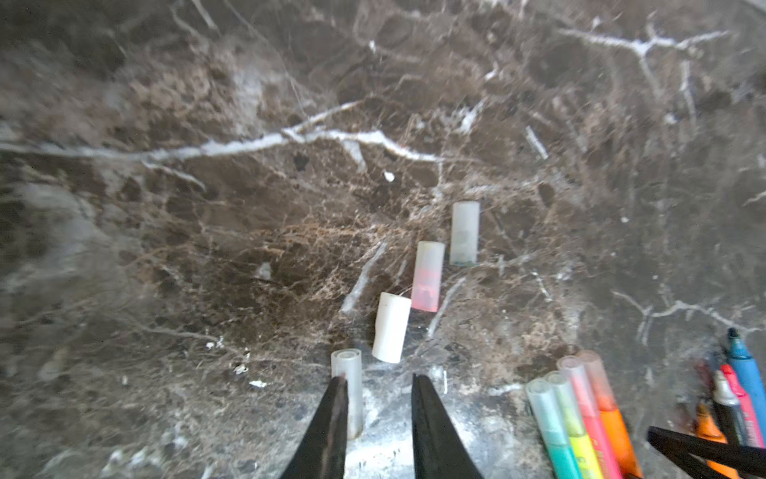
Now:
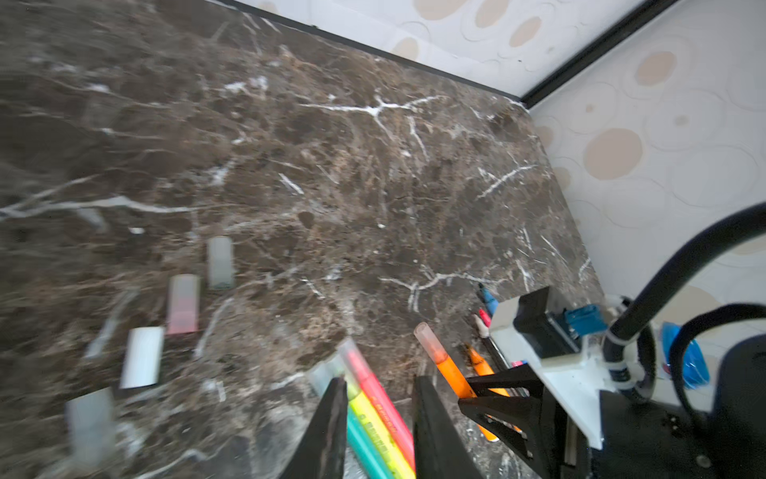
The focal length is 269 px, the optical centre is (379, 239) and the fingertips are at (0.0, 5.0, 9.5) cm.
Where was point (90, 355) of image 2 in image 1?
[344, 309]
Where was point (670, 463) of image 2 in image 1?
out of view
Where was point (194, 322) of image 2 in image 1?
[436, 302]
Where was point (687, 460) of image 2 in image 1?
out of view
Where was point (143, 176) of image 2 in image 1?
[398, 109]
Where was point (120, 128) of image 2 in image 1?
[383, 43]
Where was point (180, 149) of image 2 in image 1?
[434, 79]
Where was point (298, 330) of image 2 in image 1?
[521, 334]
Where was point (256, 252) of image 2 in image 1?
[492, 227]
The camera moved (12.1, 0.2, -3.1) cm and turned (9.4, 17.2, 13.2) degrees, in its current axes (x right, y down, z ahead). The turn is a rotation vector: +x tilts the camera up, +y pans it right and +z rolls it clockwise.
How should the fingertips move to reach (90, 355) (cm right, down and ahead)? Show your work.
Match in image 1: (344, 309)
Lens distortion: small
With the camera's turn undone = (344, 309) rotated by (-9.4, -17.2, -13.2) degrees = (277, 384)
Parallax in x = 277 - 90 = 187 px
Pixels from centre = 277 - 379 = -102 px
Depth = (focal length * move right - pixels from centre * move ahead) / parallax = (269 * 12.1 - (-102) * (-3.1)) / 187 = (3254.9 - 316.2) / 187 = 2938.7 / 187 = 15.7 cm
Right of the camera ~ -17.0 cm
Down from the camera ~ 6.4 cm
From the fingertips = (right, down, depth) - fingertips = (-17.0, 6.4, 15.7) - (0.0, 5.0, 9.5) = (-17.0, 1.4, 6.2) cm
Is that point where the fingertips would close? no
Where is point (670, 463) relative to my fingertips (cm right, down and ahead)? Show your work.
Match in image 1: out of view, so can't triangulate
Depth ~ 15.5 cm
Right of the camera ~ 16.9 cm
Down from the camera ~ 12.2 cm
From the fingertips = (right, down, depth) - fingertips = (16.9, 12.2, 15.5) - (0.0, 5.0, 9.5) = (16.9, 7.2, 6.0) cm
Is that point where the fingertips would close? no
